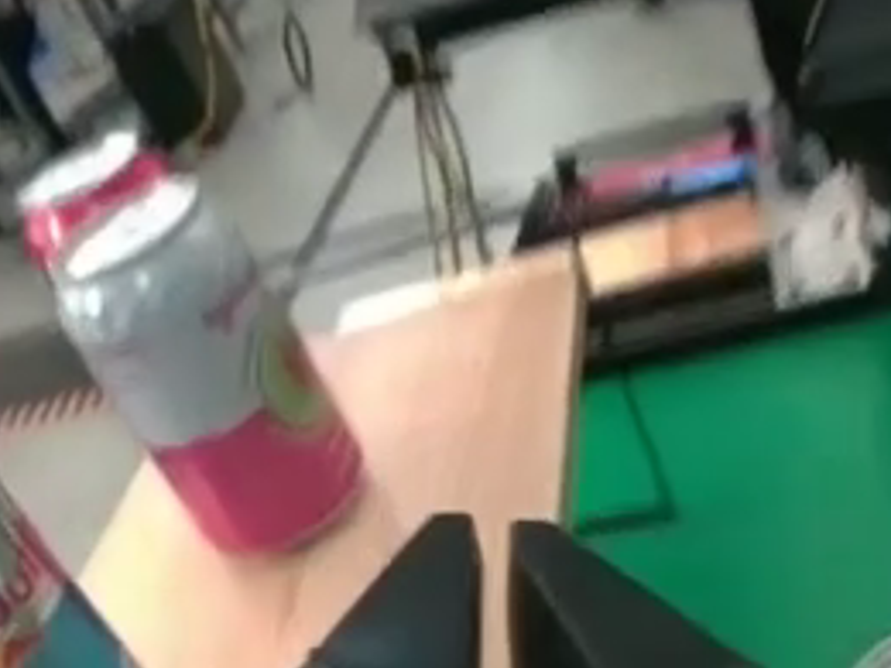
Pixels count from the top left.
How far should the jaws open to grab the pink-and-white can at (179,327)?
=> Just about 6.2 cm.
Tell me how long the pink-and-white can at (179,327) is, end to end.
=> It comes to about 12.6 cm.
